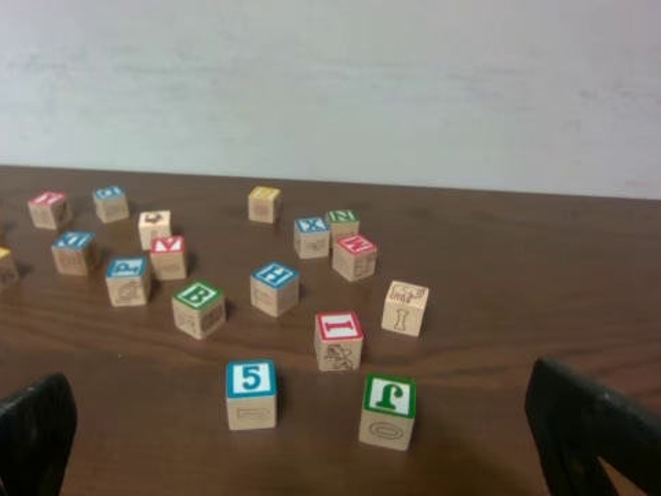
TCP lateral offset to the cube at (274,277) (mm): 14 to the left
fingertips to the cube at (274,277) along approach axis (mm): 254
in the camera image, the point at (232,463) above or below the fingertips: below
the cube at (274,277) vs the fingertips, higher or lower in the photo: higher
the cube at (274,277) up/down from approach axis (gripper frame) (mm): 106 down
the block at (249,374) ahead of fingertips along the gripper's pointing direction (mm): 148
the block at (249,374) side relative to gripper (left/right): left
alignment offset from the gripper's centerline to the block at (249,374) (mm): 26 to the left, 117 down
